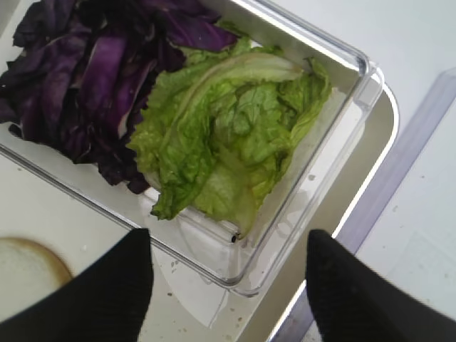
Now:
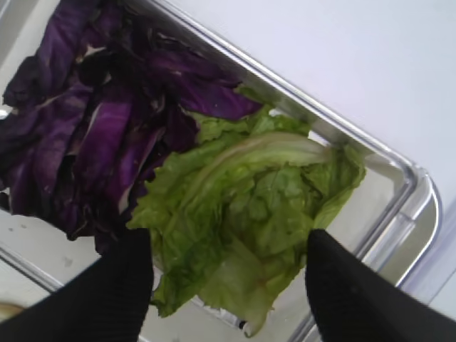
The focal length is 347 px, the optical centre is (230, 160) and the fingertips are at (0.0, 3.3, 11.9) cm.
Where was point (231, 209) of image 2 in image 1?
[217, 124]
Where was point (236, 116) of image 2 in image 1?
[218, 47]
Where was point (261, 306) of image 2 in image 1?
[249, 208]
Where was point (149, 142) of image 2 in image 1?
[142, 72]
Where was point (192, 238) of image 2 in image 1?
[185, 151]
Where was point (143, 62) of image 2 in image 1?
[135, 0]
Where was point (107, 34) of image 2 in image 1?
out of view
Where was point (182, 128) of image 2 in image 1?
[171, 58]
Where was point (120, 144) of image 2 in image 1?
[117, 75]
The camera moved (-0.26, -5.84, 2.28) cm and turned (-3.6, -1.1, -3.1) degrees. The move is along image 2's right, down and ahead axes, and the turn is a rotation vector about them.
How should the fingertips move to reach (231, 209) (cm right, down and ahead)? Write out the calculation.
In image 1: (217, 124)
Lens distortion: small
Without the rotation = (217, 124) rotated by (3.6, 1.1, 3.1) degrees = (226, 101)
Shift in y = 101 - 209 = -108 px
Pixels from centre = 101 - 160 = -59 px
Depth = (focal length * move down - pixels from centre * move ahead) / shift = (347 * (-5.84) - (-59) * 2.28) / (-108) = (-2026.48 - (-134.52)) / (-108) = -1891.96 / (-108) = 17.5 cm
Right of the camera = (x - centre x) * depth / focal length = (231 - 230) * 17.5 / 347 = 0.1 cm
Down from the camera = (y - centre y) * depth / focal length = (209 - 160) * 17.5 / 347 = 2.5 cm
From the fingertips = (right, down, depth) - fingertips = (0.1, 2.5, 17.5) - (0.0, 3.3, 11.9) = (0.1, -0.8, 5.6) cm
Between the fingers? no
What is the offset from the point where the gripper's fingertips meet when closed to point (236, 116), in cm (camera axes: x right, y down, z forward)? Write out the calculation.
In image 1: (218, 47)
Lens distortion: small
Without the rotation = (218, 47) rotated by (3.6, 1.1, 3.1) degrees = (231, 22)
Shift in y = 22 - 116 = -94 px
Pixels from centre = 22 - 160 = -138 px
Depth = (focal length * move down - pixels from centre * move ahead) / shift = (347 * (-5.84) - (-138) * 2.28) / (-94) = (-2026.48 - (-314.64)) / (-94) = -1711.84 / (-94) = 18.2 cm
Right of the camera = (x - centre x) * depth / focal length = (236 - 230) * 18.2 / 347 = 0.3 cm
Down from the camera = (y - centre y) * depth / focal length = (116 - 160) * 18.2 / 347 = -2.3 cm
From the fingertips = (right, down, depth) - fingertips = (0.3, -2.3, 18.2) - (0.0, 3.3, 11.9) = (0.3, -5.6, 6.3) cm
Between the fingers? no
